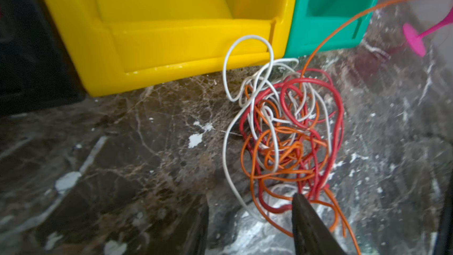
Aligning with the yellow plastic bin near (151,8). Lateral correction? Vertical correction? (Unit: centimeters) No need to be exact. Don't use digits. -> Left: seven centimetres / up: nine centimetres
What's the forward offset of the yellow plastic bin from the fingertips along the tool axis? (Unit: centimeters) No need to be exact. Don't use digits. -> Eight centimetres
